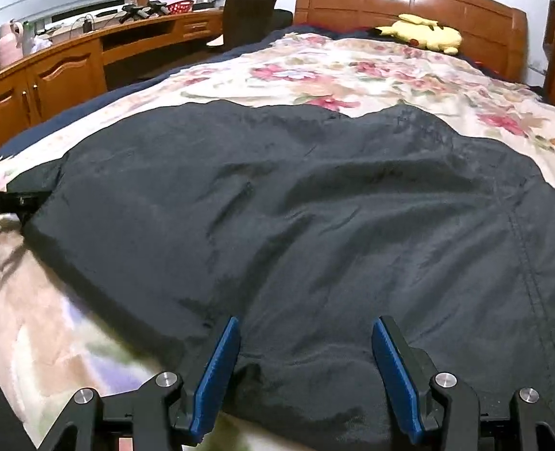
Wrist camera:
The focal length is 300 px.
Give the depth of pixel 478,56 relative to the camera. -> Maybe 116 centimetres.
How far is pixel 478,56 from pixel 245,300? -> 179 centimetres or so.
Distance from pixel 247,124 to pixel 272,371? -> Somewhere around 22 centimetres.
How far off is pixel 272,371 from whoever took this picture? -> Roughly 10 centimetres.
